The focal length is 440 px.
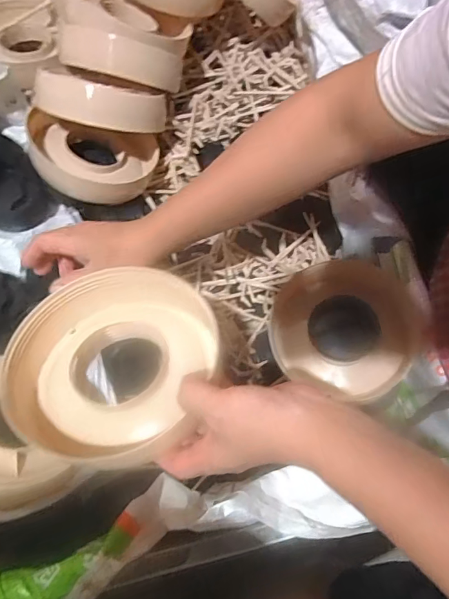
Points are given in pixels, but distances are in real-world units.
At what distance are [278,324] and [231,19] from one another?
0.52m

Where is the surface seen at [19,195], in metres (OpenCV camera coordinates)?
(-0.242, -0.120, 0.574)

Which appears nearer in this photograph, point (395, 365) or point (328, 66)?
point (395, 365)

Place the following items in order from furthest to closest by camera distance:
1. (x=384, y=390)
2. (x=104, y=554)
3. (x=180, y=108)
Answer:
1. (x=180, y=108)
2. (x=384, y=390)
3. (x=104, y=554)

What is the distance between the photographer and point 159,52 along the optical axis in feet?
1.96

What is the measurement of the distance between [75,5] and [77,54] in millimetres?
47

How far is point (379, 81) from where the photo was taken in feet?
1.02

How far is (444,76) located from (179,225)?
23.3cm

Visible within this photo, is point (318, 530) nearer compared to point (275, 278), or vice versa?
point (318, 530)

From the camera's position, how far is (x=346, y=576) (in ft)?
1.50

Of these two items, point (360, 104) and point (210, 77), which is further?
point (210, 77)

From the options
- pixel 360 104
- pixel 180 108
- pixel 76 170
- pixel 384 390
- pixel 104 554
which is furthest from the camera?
pixel 180 108

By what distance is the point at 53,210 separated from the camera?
0.61 meters

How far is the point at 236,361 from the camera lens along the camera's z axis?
571 mm

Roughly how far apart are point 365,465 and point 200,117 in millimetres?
592

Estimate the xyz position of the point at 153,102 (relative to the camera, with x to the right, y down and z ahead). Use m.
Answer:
(-0.083, -0.240, 0.589)

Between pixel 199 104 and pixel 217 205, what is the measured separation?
0.35 metres

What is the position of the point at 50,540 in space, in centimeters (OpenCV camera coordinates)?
(-21.3, 30.3, 54.3)

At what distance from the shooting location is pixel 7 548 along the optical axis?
527 mm

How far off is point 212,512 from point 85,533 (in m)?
0.25

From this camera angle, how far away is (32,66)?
2.144ft

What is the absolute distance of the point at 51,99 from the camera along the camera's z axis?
1.851 feet

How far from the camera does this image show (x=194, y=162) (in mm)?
676
